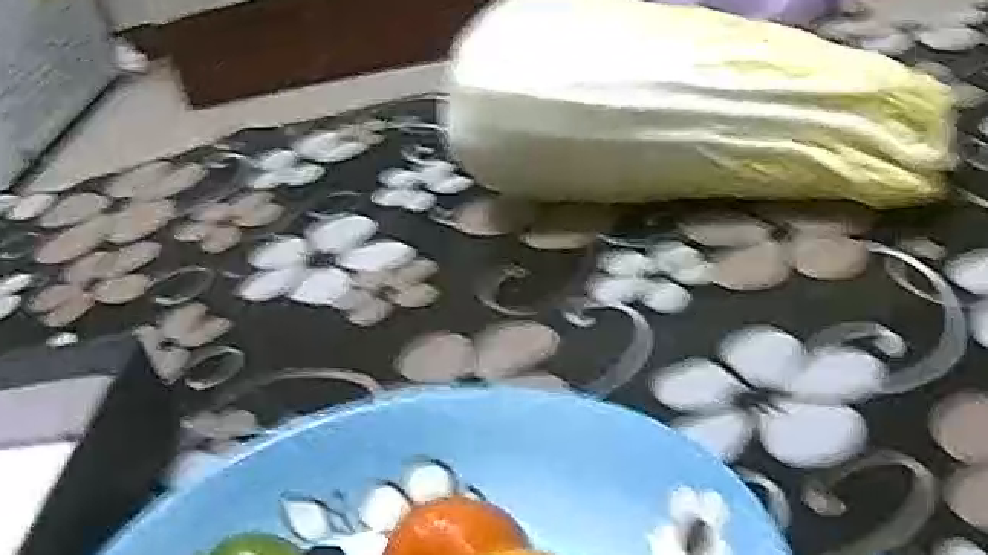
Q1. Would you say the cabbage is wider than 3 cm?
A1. Yep

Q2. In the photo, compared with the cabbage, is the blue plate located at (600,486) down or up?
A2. down

